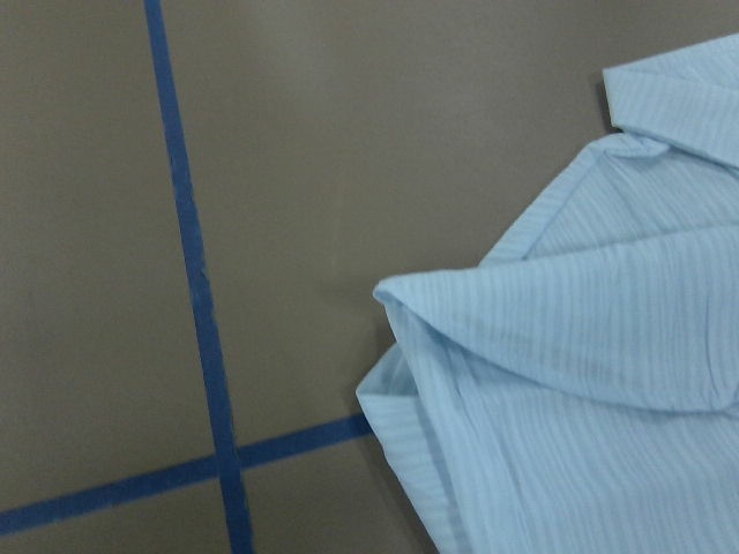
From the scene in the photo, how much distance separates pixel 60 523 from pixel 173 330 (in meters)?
0.090

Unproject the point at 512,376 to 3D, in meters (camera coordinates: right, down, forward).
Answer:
(0.061, 0.042, 0.232)

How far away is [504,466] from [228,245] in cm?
16.4

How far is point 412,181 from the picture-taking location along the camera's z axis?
11.05 inches

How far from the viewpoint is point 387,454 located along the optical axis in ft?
0.728

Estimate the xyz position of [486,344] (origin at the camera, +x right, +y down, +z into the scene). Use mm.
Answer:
(50, 28, 230)

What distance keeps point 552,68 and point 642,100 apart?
5.2 cm

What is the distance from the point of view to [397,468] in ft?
0.720

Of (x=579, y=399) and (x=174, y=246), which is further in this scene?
(x=174, y=246)

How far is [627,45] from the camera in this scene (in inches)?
12.37

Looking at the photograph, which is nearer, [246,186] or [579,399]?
[579,399]

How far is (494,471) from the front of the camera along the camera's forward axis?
8.42 inches

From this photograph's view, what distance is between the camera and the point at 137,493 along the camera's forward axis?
225 mm

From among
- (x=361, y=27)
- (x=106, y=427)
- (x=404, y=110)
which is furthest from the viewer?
(x=361, y=27)

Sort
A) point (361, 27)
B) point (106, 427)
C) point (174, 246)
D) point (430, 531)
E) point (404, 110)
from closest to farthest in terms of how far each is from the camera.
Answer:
point (430, 531) < point (106, 427) < point (174, 246) < point (404, 110) < point (361, 27)

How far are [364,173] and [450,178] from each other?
0.045m

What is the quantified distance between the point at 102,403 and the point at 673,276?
26.1 cm

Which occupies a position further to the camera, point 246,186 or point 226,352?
point 246,186

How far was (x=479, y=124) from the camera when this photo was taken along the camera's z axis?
0.965 feet

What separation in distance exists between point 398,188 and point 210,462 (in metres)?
0.158

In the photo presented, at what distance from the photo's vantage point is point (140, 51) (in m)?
0.319

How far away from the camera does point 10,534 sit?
21.9cm

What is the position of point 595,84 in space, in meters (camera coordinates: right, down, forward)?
(0.127, -0.111, 0.304)
